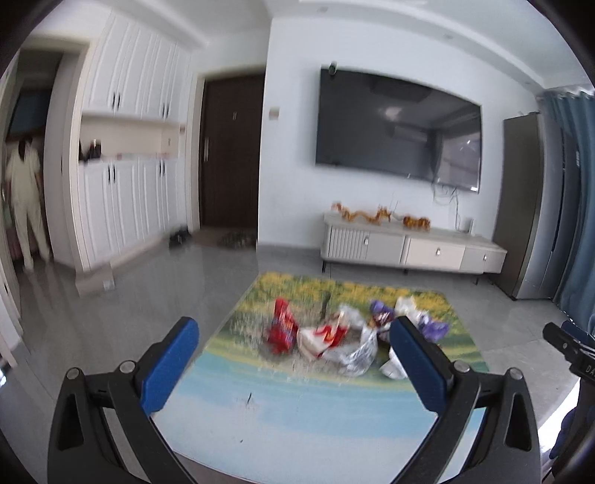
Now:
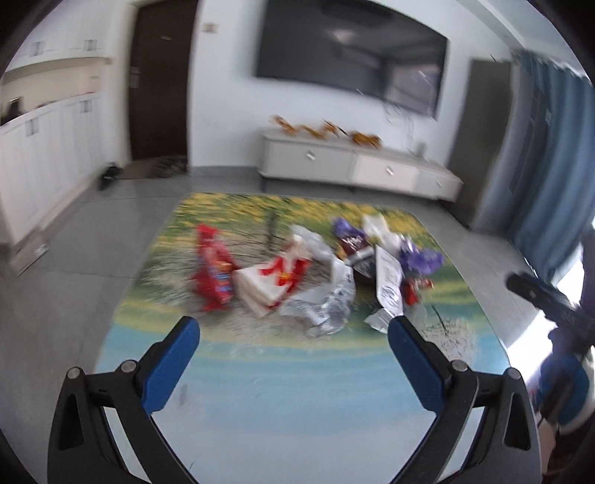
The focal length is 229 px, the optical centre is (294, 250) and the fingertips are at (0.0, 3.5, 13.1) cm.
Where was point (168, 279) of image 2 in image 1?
[249, 330]
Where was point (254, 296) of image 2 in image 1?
[307, 347]
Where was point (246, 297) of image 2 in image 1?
[302, 347]
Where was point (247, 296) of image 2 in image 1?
[303, 346]
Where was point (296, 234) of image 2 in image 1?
[342, 310]
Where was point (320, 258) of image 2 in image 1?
[356, 327]
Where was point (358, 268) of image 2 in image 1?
[382, 336]
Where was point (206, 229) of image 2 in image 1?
[280, 302]
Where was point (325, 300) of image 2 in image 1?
[353, 351]
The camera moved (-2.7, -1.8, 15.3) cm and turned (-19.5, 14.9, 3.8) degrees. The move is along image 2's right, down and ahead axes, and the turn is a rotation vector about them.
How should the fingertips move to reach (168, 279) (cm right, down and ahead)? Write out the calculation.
Match in image 1: (249, 330)
Lens distortion: too large to triangulate
Depth by eye ≈ 29.2 cm
Right of the camera ≈ -18.1 cm
Down from the camera ≈ 4.1 cm
From the fingertips = (right, down, depth) - fingertips = (-18.1, 4.1, 29.2) - (0.0, 3.5, 13.1) = (-18.1, 0.6, 16.1) cm
Between the fingers? no
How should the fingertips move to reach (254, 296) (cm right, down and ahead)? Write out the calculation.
Match in image 1: (307, 347)
Lens distortion: too large to triangulate
Depth by eye ≈ 27.1 cm
Right of the camera ≈ -4.9 cm
Down from the camera ≈ 5.5 cm
From the fingertips = (right, down, depth) - fingertips = (-4.9, 5.5, 27.1) - (0.0, 3.5, 13.1) = (-4.9, 2.0, 14.0) cm
Between the fingers? no
